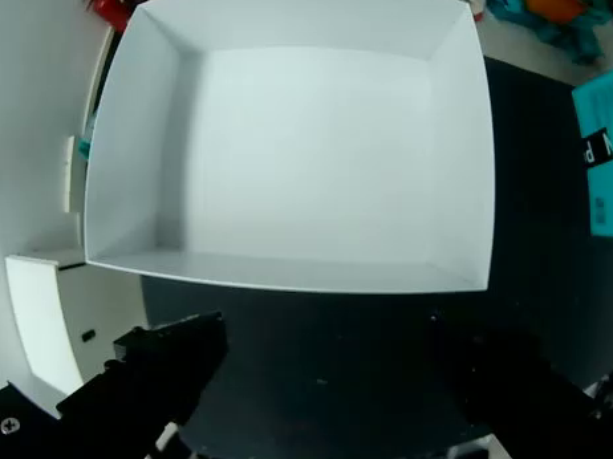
Compute the depth of the spot at pixel <291, 366> in camera coordinates. Reply in plain English.
357mm or so.

Compute the depth of the spot at pixel <327, 146> in camera coordinates. Reply in plain English.
339mm or so.

Compute the depth of the spot at pixel <145, 246> in camera coordinates. Reply in plain English.
330mm or so.

Compute the depth of the spot at pixel <523, 31> in camera coordinates. Reply in plain English.
951mm or so.

Compute the depth of the spot at pixel <161, 215> in camera coordinates. Reply in plain English.
355mm or so.

Compute the depth of the spot at pixel <312, 175> in camera coordinates. Reply in plain English.
342mm or so.

How far would I have to move to get from the spot at pixel <161, 215> to the spot at pixel <292, 273> in a straight line? Reply in plain English.
Best guess: 220mm.

Please tell me the depth of the spot at pixel <292, 273> as seen from the camera. Reply in plain English.
It's 261mm away.

